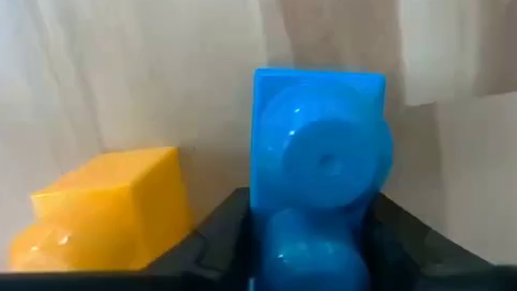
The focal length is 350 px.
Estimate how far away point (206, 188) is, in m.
0.131
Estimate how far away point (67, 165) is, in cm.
13.2
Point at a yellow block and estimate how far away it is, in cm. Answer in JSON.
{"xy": [112, 211], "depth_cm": 8.9}
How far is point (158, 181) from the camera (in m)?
0.108
